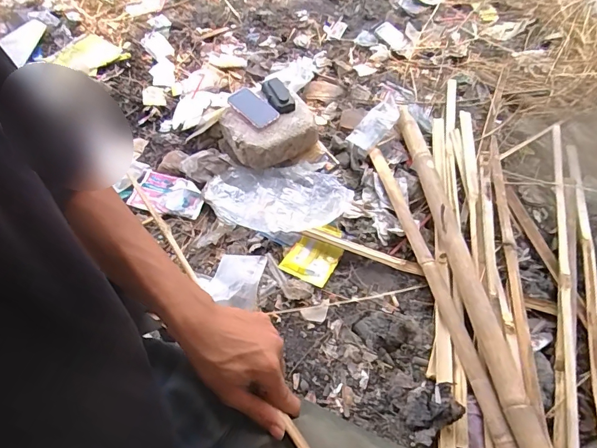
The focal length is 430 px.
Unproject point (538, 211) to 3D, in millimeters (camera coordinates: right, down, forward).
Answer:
(523, -26, 961)

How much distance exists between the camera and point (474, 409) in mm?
706

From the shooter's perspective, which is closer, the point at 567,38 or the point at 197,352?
the point at 197,352

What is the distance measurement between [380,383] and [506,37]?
107.7 cm

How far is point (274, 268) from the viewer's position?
872 millimetres

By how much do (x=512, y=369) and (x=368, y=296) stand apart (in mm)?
270

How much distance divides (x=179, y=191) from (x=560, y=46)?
3.620ft

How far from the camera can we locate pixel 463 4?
1.371 m

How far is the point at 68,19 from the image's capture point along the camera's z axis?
4.233 feet

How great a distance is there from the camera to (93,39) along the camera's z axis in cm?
125.1

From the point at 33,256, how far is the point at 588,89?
4.190ft

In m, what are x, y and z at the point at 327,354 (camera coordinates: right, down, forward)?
(0.054, 0.240, 0.784)

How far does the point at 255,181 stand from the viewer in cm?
99.7

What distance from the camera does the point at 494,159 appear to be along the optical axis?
1031mm

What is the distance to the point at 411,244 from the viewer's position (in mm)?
909

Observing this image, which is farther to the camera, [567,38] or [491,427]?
[567,38]

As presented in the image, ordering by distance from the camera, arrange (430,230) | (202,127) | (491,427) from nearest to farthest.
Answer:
(491,427) < (430,230) < (202,127)

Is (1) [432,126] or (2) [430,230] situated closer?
(2) [430,230]

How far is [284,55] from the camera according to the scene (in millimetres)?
1243

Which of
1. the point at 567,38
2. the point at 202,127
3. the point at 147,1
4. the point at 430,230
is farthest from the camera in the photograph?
the point at 147,1

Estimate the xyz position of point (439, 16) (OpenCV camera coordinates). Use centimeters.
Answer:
(43.3, -64.1, 135.9)

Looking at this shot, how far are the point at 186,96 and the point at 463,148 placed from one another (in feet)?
2.380

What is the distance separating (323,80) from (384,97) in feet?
0.582
